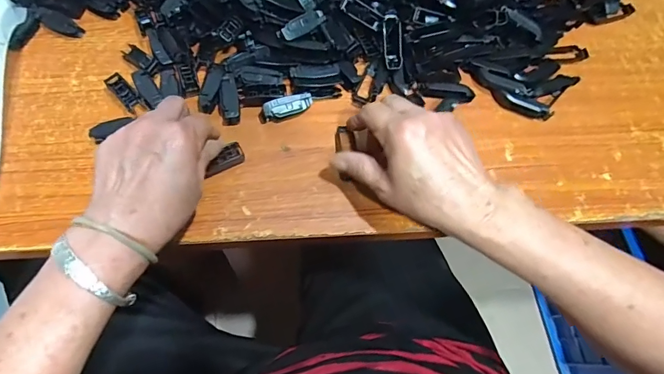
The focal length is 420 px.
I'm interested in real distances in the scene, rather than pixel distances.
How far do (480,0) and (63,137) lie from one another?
43.0cm

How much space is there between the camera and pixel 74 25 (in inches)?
15.92

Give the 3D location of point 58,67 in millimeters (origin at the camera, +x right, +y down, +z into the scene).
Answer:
(-281, -123, 397)

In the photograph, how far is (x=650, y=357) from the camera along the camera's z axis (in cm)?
29.4

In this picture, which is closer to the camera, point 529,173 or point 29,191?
point 29,191

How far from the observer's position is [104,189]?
0.27 metres

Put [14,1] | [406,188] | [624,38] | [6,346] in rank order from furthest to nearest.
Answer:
1. [624,38]
2. [14,1]
3. [406,188]
4. [6,346]

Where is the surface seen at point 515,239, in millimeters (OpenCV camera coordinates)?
(125, 36, 305)

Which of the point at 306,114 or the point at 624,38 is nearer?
the point at 306,114

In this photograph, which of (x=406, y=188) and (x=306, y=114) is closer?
(x=406, y=188)

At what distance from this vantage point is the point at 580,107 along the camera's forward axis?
449mm

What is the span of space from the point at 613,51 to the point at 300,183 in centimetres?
37.3

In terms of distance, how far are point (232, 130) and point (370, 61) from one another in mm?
160

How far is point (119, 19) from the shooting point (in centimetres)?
42.5

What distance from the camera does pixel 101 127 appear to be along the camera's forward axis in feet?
1.21

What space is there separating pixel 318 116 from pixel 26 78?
0.30 m

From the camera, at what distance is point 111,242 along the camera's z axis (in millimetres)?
252

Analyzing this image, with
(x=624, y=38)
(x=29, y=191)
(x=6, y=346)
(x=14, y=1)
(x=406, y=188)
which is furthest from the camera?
(x=624, y=38)

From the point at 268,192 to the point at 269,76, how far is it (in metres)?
0.12

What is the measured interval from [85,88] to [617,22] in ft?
1.89

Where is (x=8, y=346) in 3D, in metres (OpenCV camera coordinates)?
(-0.188, 0.093, 0.227)

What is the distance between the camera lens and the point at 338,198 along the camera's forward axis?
1.252 ft

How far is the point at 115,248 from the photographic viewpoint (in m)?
0.25
